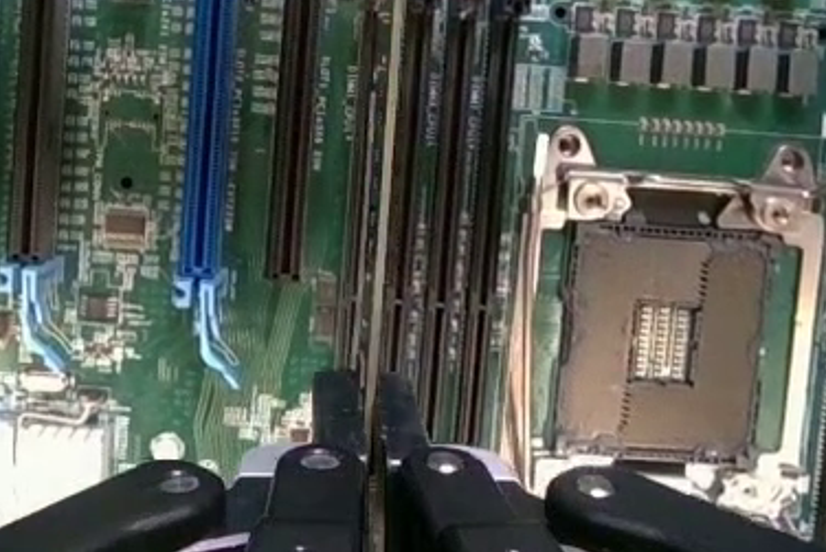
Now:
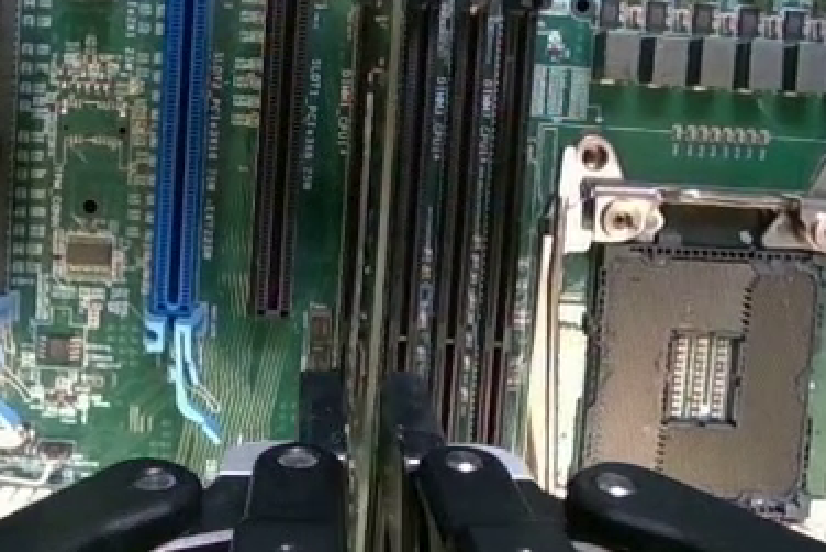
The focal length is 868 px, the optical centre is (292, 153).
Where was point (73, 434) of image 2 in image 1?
[108, 382]
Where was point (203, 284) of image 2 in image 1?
[224, 252]
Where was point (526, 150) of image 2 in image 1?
[508, 138]
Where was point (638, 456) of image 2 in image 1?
[605, 412]
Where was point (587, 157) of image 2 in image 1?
[563, 145]
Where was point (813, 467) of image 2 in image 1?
[762, 424]
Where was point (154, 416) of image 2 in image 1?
[180, 367]
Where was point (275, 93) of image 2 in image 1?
[290, 85]
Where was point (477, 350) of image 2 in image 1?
[464, 314]
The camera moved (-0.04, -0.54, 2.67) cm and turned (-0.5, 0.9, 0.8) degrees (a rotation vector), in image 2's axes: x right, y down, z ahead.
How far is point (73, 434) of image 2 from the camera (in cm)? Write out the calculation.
In image 1: (108, 382)
Lens distortion: small
With the camera's turn undone = (108, 382) rotated by (0.5, -0.9, -0.8) degrees = (97, 377)
Shift in y = 377 − 434 = -57 px
Pixels from centre = 377 − 153 = 224 px
Depth = (focal length × move down − pixels from centre × move ahead) ÷ shift = (868 × (-0.54) − 224 × 2.67) ÷ (-57) = (-468.72 − 598.08) ÷ (-57) = -1066.8 ÷ (-57) = 18.7 cm
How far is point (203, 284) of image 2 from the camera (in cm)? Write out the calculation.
In image 1: (224, 252)
Lens distortion: small
With the camera's turn undone = (224, 252) rotated by (0.5, -0.9, -0.8) degrees = (212, 245)
Shift in y = 245 − 284 = -39 px
Pixels from centre = 245 − 153 = 92 px
Depth = (focal length × move down − pixels from centre × move ahead) ÷ shift = (868 × (-0.54) − 92 × 2.67) ÷ (-39) = (-468.72 − 245.64) ÷ (-39) = -714.36 ÷ (-39) = 18.3 cm
